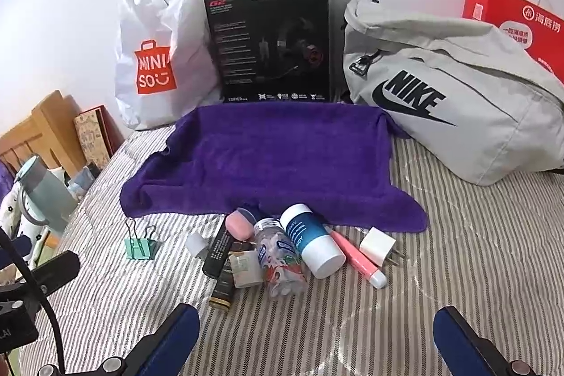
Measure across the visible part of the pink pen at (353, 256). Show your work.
Actual size ≈ 8.2 cm
Edges: (327, 231), (385, 286)
Size in the image = √((385 − 327)² + (286 − 231)²) = 80 px
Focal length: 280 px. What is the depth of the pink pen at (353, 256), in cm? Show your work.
Distance = focal length × actual size / size in the image = 280 × 8.2 / 80 = 28.7 cm
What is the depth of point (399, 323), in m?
0.239
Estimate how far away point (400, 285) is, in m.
0.263
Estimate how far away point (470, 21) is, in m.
0.249
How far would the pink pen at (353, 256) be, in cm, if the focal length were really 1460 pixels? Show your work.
Distance = focal length × actual size / size in the image = 1460 × 8.2 / 80 = 149.6 cm
